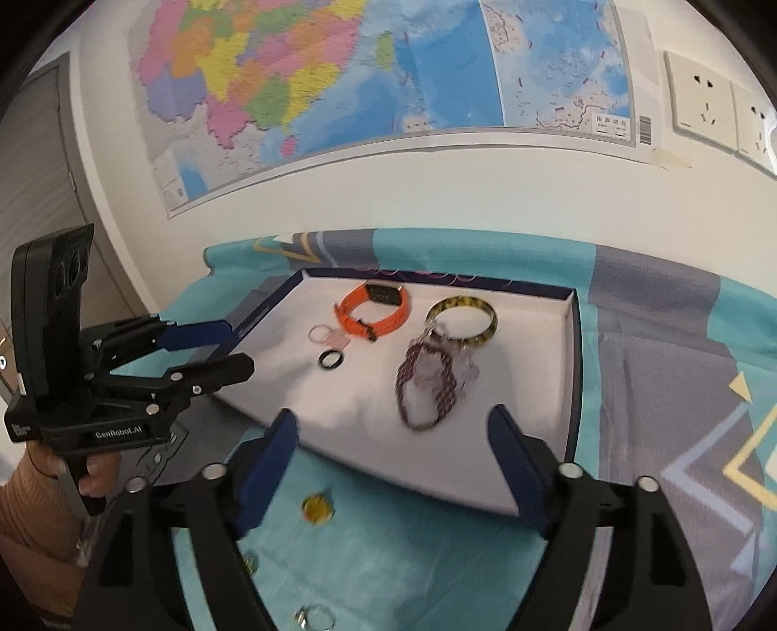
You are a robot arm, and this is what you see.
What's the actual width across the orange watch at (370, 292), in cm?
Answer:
6.7 cm.
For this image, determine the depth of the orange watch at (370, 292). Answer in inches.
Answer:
11.6 in.
